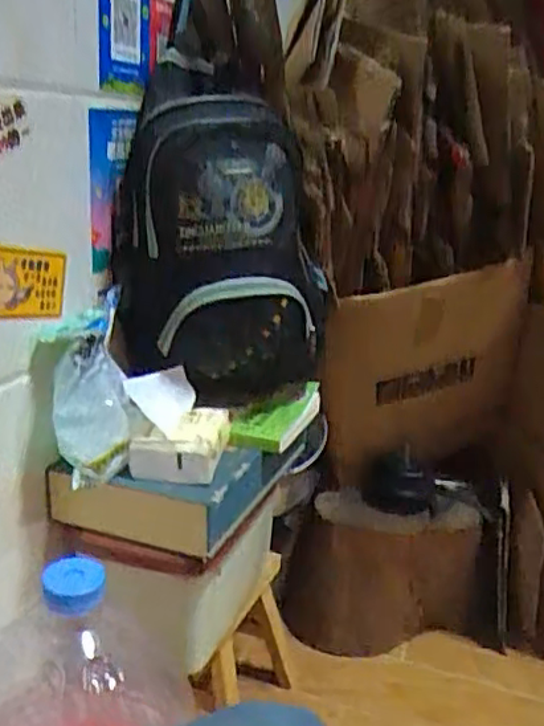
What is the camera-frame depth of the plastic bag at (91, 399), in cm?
85.8
